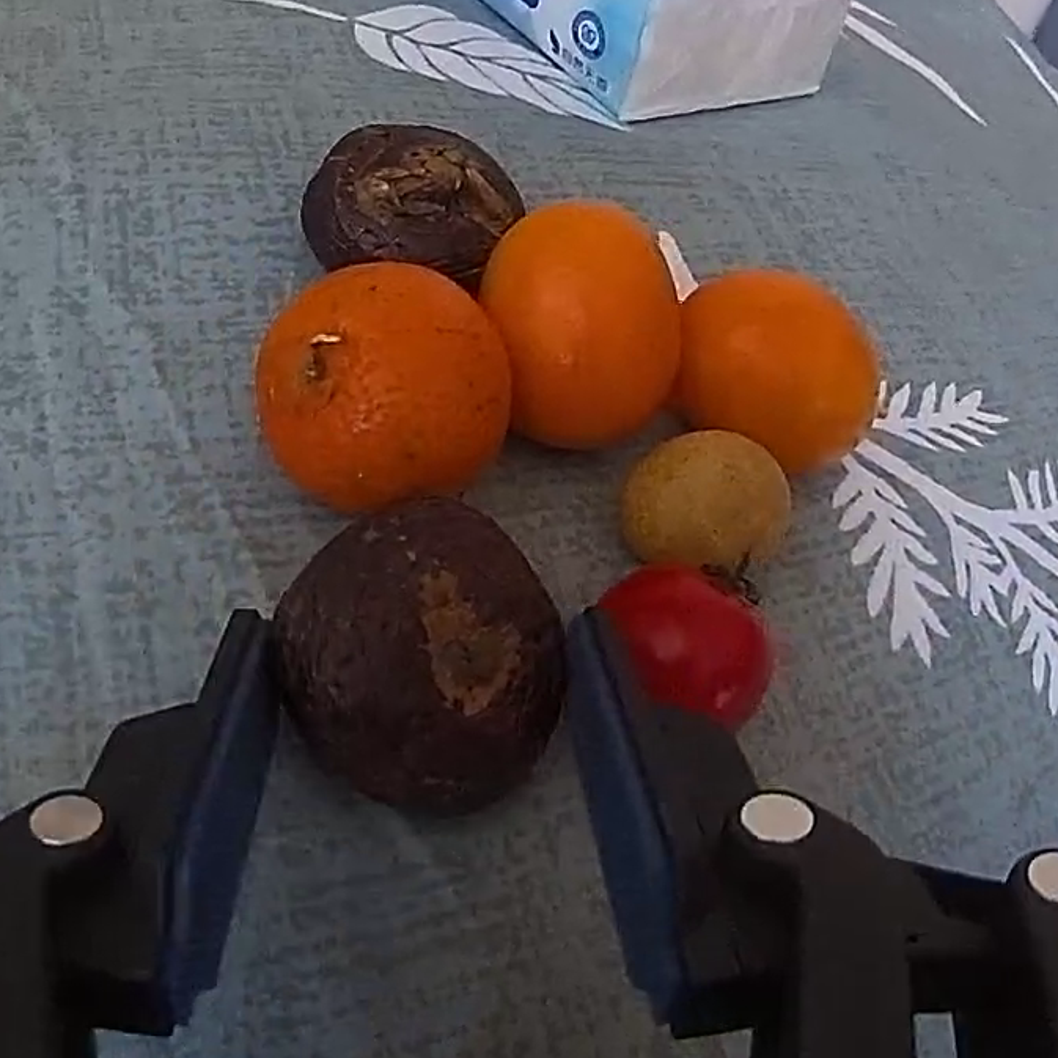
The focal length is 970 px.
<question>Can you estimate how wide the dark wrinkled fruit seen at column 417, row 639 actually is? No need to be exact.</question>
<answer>roughly 36 millimetres</answer>
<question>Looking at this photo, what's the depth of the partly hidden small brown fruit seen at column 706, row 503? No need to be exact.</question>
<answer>roughly 146 millimetres</answer>
